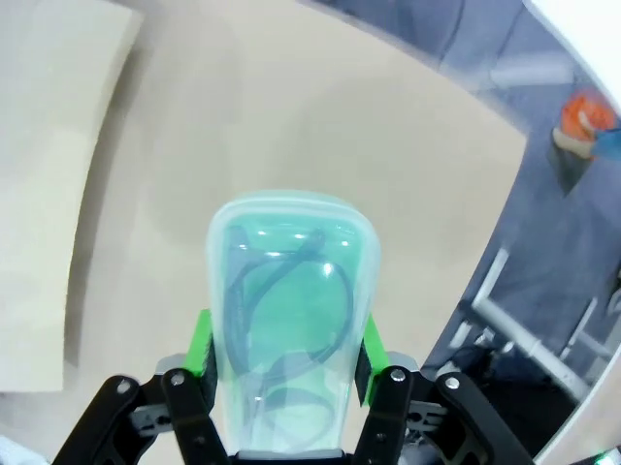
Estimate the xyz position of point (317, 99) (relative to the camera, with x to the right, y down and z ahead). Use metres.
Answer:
(0.005, -0.107, 0.253)

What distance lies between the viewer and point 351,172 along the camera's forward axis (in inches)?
10.85

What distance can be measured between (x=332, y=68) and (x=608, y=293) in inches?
94.21

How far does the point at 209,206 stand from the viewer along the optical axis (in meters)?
0.264

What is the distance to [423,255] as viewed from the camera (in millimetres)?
311

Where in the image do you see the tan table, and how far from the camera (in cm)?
(290, 116), 25.4 cm

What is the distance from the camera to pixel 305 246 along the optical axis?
0.109m

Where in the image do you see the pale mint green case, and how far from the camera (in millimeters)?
(290, 282), 112 millimeters

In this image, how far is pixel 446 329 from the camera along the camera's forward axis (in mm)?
1439

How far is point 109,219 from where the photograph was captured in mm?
252

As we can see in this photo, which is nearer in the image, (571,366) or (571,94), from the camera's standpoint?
(571,94)

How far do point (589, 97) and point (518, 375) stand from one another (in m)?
1.530

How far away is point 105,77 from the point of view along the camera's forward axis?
0.625ft

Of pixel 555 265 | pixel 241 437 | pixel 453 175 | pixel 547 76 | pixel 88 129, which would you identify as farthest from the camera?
pixel 555 265

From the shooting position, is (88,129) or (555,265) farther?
(555,265)

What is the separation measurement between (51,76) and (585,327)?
251.7 cm

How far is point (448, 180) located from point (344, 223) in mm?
219

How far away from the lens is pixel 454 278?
325mm

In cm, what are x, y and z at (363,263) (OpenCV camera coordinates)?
(1.7, 0.8, 11.3)
